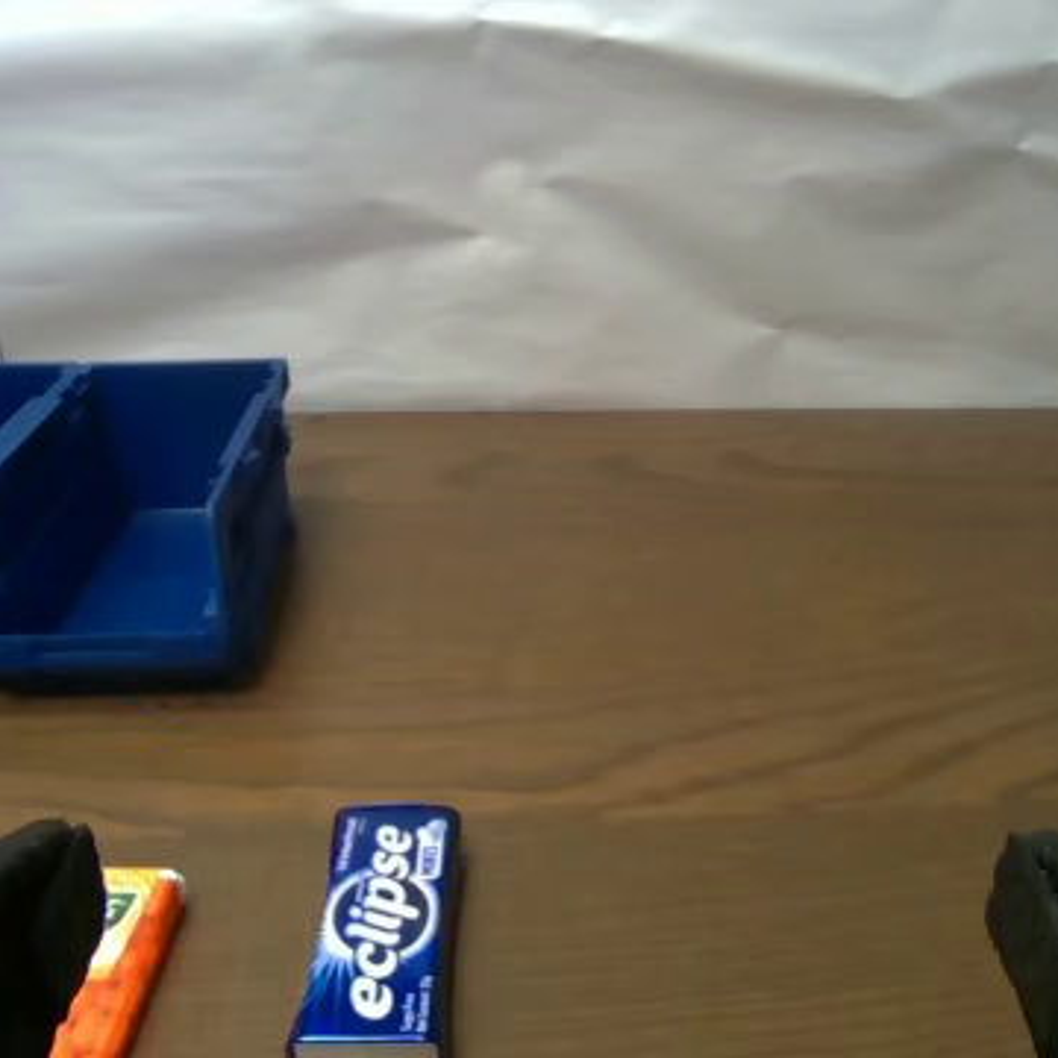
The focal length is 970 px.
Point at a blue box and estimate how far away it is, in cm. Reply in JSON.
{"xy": [374, 1009], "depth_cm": 24.4}
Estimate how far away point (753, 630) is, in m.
0.42
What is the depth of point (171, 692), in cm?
37.9
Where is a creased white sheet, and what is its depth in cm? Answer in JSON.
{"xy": [524, 204], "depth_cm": 55.2}
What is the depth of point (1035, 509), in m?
0.53
